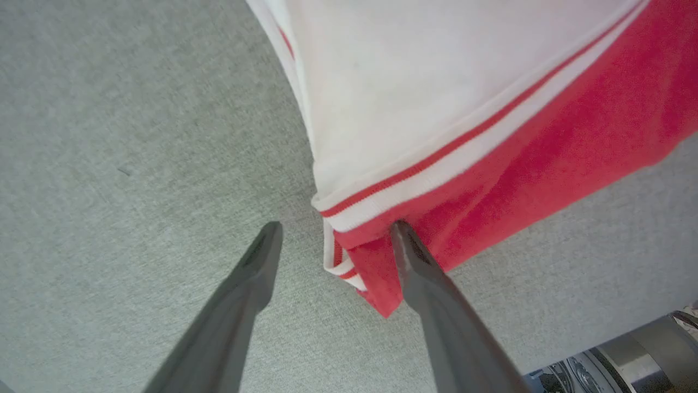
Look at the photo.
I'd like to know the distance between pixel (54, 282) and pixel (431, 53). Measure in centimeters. ~19.8 centimetres
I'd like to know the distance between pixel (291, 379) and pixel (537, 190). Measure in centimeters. ~15.6 centimetres
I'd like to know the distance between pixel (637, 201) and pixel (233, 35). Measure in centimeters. ~18.1 centimetres
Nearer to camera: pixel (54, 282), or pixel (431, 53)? pixel (431, 53)
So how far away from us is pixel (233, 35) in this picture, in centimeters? ~9.4 centimetres
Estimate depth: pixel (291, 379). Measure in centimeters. ~14.8 centimetres
